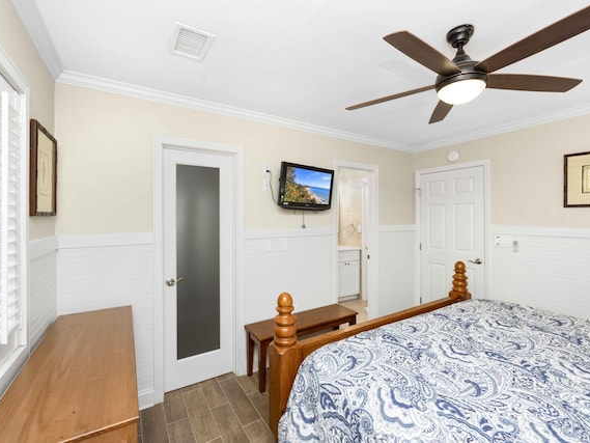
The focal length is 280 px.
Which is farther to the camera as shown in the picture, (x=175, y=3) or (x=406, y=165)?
(x=406, y=165)

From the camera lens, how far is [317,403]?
1279mm

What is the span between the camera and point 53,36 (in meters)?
1.58

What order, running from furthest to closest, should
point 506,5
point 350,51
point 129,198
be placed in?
1. point 129,198
2. point 350,51
3. point 506,5

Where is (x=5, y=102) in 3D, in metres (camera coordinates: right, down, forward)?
(-1.17, -0.48, 1.18)

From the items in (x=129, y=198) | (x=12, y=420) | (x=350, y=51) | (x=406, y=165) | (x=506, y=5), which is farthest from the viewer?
(x=406, y=165)

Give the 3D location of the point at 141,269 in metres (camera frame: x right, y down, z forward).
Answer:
(-1.17, 0.36, 2.18)

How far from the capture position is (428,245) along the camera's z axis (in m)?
3.72

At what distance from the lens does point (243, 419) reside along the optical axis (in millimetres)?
2039

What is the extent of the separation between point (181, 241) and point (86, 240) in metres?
0.64

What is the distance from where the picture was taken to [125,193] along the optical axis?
2.14 meters

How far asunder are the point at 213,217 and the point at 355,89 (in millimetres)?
1597

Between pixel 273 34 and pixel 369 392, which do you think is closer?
pixel 369 392

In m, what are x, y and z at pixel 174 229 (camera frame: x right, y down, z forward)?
(-1.00, 0.07, 2.36)

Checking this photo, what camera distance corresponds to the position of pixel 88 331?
5.37ft

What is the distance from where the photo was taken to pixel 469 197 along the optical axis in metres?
3.27

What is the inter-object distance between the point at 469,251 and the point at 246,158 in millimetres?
2781

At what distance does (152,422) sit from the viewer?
2029 mm

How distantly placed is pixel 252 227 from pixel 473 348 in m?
1.91

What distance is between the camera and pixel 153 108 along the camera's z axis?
88.2 inches

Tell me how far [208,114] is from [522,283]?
3.49m

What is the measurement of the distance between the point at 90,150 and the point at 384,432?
2401 millimetres

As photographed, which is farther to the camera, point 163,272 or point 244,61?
point 163,272
